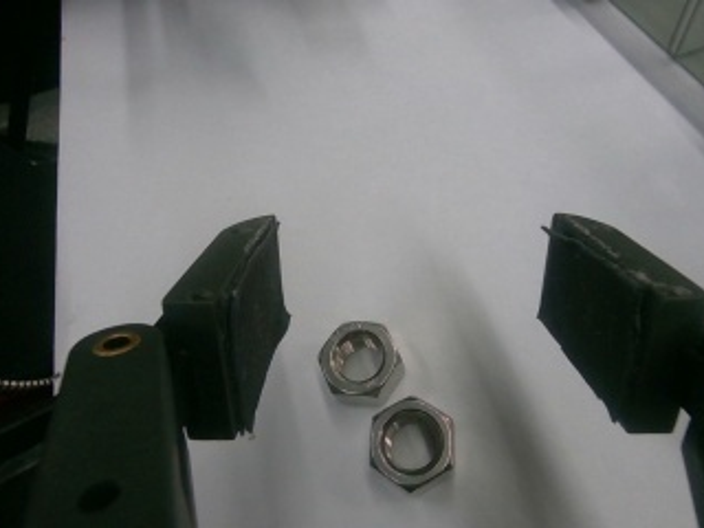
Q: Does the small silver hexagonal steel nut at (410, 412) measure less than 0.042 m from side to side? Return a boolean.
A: true
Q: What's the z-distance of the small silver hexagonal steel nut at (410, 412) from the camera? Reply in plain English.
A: Looks like 0.123 m.
